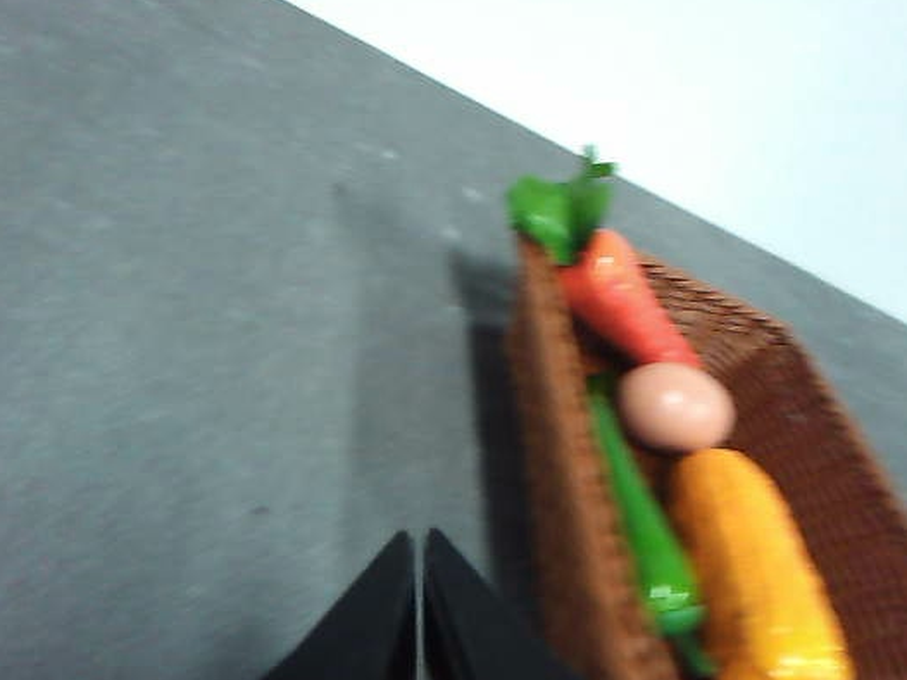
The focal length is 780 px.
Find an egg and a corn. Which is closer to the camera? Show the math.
Egg: at (676, 406), depth: about 37.3 cm
Corn: at (761, 591), depth: about 28.1 cm
Compare the depths: 28.1 < 37.3
Answer: corn
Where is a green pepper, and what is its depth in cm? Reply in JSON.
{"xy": [640, 510], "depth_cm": 30.2}
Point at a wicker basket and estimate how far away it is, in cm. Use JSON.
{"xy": [864, 465], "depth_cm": 38.3}
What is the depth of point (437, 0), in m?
0.685
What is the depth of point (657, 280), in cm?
44.3
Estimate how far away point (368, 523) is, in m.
0.291
